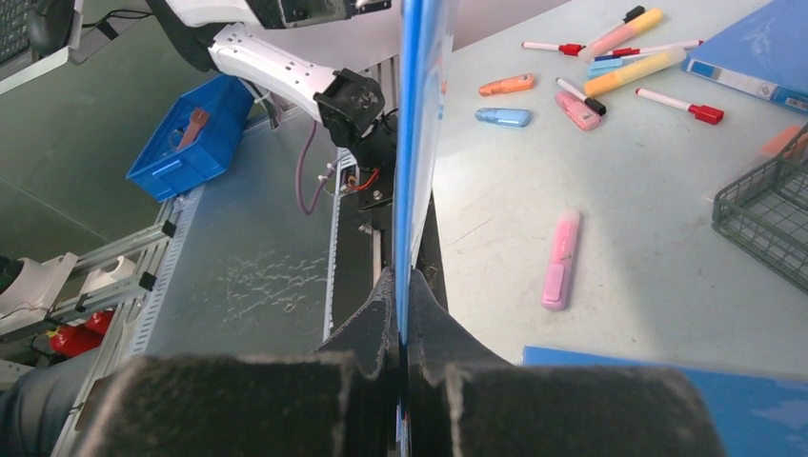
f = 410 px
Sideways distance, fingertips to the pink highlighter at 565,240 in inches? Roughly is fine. 7 in to the right
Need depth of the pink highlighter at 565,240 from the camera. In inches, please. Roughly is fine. 17 in
